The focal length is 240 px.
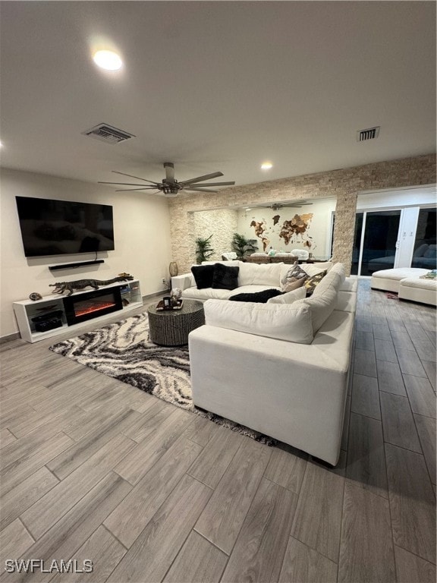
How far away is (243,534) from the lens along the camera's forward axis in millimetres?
1136

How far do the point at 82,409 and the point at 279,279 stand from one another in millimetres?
3418

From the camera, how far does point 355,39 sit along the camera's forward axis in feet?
4.52

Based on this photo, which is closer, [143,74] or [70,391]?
[143,74]

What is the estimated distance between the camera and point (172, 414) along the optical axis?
6.27 ft

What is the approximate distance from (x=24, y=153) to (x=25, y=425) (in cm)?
305

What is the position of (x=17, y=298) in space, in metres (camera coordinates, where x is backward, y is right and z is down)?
(-3.62, -3.09, 0.11)

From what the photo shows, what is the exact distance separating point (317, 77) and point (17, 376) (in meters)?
3.88

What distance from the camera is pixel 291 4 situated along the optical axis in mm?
1147

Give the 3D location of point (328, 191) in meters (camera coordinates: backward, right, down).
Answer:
(-4.26, 2.00, -1.81)

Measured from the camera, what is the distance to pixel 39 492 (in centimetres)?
137

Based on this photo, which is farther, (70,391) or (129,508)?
(70,391)

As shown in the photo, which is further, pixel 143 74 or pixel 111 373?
pixel 111 373

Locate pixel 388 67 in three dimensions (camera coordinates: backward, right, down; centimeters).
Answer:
(-161, 116, -153)

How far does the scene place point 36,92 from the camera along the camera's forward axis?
1746mm

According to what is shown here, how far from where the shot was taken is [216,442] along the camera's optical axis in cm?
164

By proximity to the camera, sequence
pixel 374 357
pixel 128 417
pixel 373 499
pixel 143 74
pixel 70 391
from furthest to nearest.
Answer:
pixel 374 357
pixel 70 391
pixel 128 417
pixel 143 74
pixel 373 499

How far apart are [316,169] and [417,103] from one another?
6.82ft

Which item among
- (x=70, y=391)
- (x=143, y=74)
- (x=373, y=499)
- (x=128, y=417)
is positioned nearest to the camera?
(x=373, y=499)

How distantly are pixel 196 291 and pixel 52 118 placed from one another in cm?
287

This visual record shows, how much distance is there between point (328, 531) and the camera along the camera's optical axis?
1.13 meters

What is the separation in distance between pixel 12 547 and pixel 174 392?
1.22m

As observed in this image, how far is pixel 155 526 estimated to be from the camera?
1.18 metres
